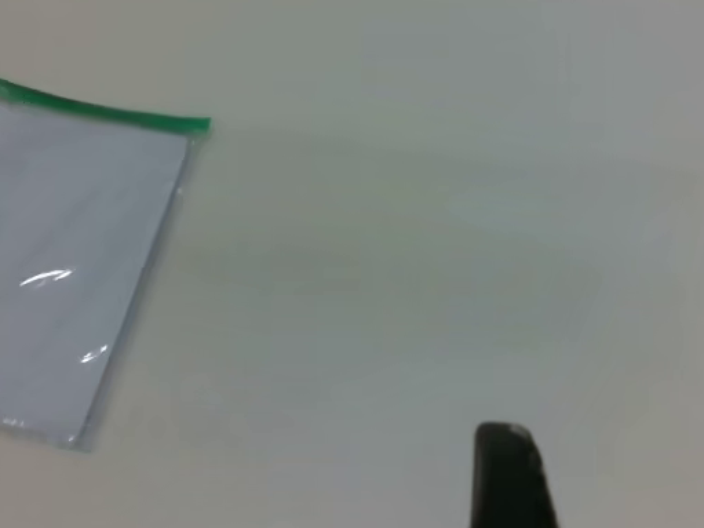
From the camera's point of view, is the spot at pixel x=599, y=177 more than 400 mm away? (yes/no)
yes
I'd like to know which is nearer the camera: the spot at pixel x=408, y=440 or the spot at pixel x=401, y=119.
spot at pixel x=408, y=440
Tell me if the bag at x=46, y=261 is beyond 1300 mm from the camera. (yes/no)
no
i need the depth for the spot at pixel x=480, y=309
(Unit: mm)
539
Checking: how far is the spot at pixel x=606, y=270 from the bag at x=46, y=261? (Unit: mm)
366
